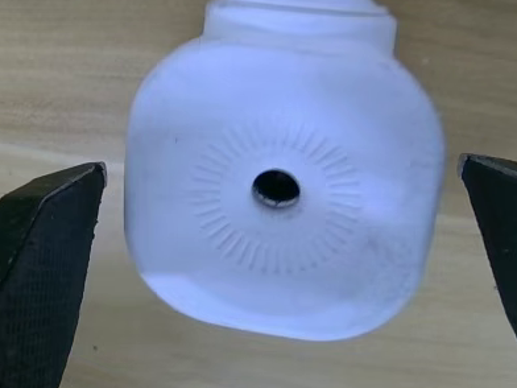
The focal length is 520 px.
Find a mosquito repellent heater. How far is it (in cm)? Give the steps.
Pixel: (284, 189)
Opposite edges: (159, 65), (436, 113)
Span in pixels = sqrt((436 - 159)^2 + (113 - 65)^2) = 281 px
Actual span ≈ 4.8 cm
Distance from the camera = focal length * actual span / span in pixels = 520 * 4.8 / 281 = 8.9 cm
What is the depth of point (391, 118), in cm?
8.4
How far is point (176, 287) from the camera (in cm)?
9.2
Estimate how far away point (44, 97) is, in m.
0.134
